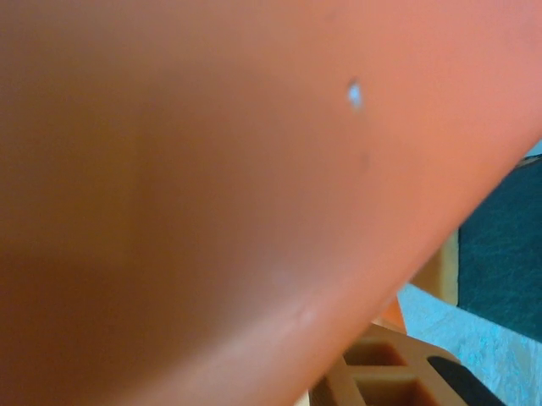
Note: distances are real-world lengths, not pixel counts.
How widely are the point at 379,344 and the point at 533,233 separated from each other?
0.202ft

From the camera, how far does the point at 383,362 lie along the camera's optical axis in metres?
0.071

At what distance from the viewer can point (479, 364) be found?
0.177 m

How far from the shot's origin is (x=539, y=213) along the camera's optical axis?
9.3cm

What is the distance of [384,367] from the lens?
0.060 metres

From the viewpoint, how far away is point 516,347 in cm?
20.1

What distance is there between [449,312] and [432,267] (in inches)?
3.15

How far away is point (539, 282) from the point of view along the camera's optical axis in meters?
0.095

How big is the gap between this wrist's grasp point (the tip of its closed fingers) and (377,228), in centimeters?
5.4

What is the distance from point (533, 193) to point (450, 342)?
0.340ft

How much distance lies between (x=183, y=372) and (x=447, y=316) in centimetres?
15.9

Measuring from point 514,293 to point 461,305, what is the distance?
15 millimetres

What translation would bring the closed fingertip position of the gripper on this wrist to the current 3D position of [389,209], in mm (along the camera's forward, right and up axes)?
(-41, 17, 34)

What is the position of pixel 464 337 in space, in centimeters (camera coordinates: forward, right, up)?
(17.3, 10.3, -7.1)

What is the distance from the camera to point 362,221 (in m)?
0.050

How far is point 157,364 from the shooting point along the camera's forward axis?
48 mm

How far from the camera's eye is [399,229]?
0.176ft

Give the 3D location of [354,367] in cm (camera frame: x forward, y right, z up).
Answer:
(6.0, 1.6, -3.0)

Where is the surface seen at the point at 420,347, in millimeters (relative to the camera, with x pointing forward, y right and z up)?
(67, 31, -29)
